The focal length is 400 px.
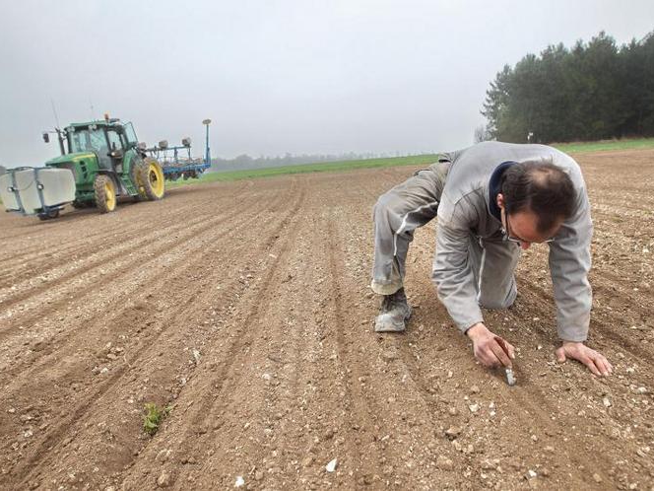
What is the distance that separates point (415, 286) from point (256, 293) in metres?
1.45

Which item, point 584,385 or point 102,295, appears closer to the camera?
point 584,385

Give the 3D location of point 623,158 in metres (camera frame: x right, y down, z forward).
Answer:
(11.08, -3.25, 14.86)

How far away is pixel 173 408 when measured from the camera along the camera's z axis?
7.31 ft

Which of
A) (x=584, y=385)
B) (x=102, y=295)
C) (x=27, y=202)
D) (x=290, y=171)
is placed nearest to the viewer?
(x=584, y=385)

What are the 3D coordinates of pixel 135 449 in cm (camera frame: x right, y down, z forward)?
(-93, 99, 197)

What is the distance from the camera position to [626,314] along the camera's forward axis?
2.64 m

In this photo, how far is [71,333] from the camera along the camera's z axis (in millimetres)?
3073

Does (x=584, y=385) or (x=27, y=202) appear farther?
(x=27, y=202)

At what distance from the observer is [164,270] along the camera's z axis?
4510 mm

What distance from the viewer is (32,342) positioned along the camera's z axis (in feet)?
9.69

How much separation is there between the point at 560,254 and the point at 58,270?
5144mm

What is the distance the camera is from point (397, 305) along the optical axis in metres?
2.76

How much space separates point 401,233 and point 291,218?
5556mm

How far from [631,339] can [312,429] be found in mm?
1925

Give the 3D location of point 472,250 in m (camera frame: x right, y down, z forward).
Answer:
(0.89, 0.03, 2.45)

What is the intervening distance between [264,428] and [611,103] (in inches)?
2008

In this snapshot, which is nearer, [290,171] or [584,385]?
[584,385]

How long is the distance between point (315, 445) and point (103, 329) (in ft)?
6.89

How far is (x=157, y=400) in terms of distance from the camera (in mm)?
2297

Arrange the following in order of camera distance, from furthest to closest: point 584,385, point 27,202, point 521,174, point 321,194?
point 321,194 → point 27,202 → point 584,385 → point 521,174

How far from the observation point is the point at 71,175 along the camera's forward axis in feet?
32.1

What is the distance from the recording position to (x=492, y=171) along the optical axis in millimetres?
1922
